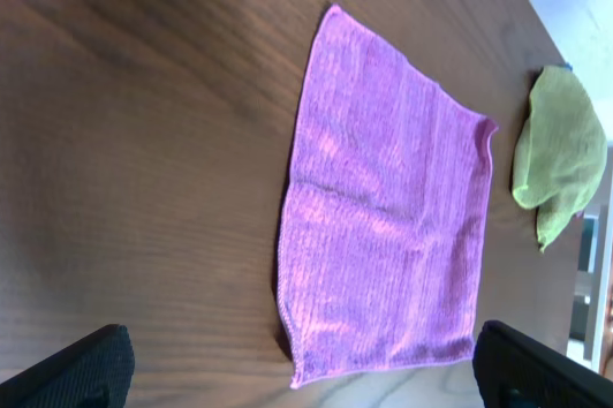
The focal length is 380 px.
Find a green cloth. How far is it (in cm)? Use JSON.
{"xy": [561, 145], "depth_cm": 56.6}
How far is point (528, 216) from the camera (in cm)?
61.2
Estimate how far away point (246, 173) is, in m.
0.254
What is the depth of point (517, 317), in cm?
61.0
